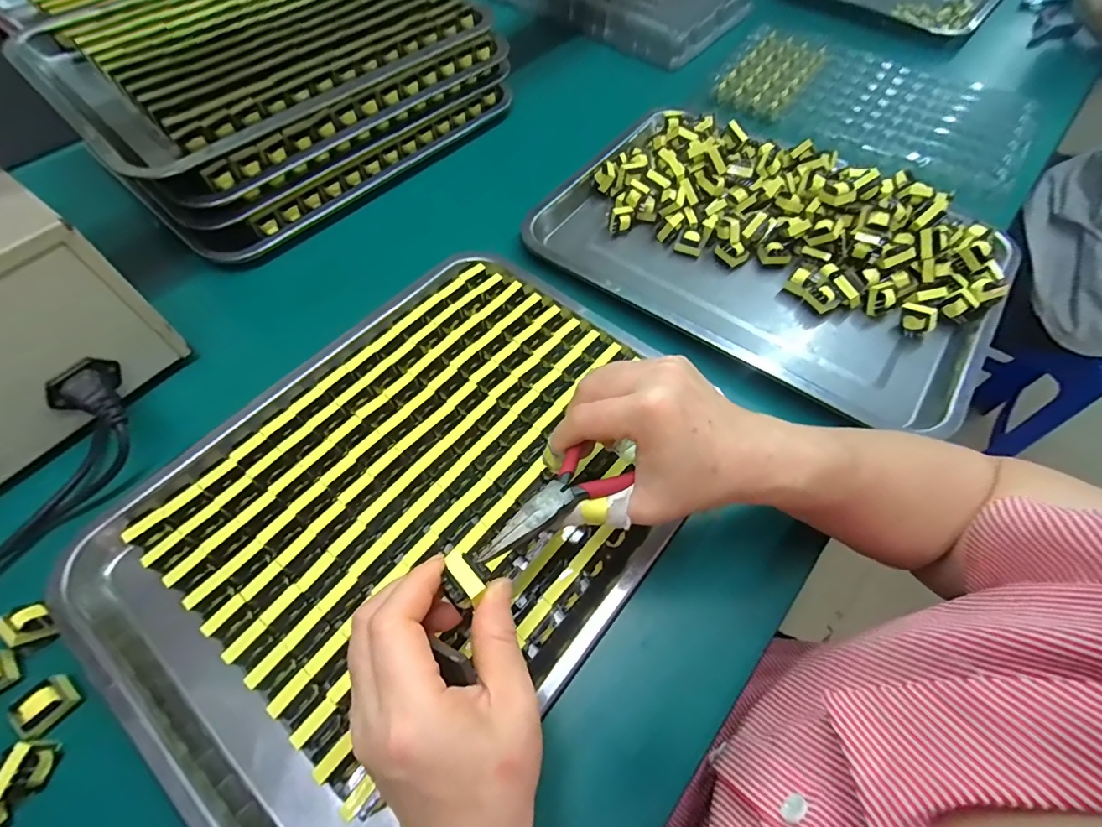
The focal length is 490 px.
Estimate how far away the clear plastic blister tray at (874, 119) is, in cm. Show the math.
Opposite edges: (727, 64), (1026, 156)
Actual size: about 37.4 cm
Apparent size = sqrt((1026 - 727)^2 + (156 - 64)^2) = 313 px
Distance = focal length * actual size / apparent size = 490 * 37.4 / 313 = 58.5 cm
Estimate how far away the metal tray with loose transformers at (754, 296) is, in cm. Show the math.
Opposite edges: (581, 170), (977, 378)
Actual size: about 41.3 cm
Apparent size = sqrt((977 - 581)^2 + (378 - 170)^2) = 447 px
Distance = focal length * actual size / apparent size = 490 * 41.3 / 447 = 45.3 cm
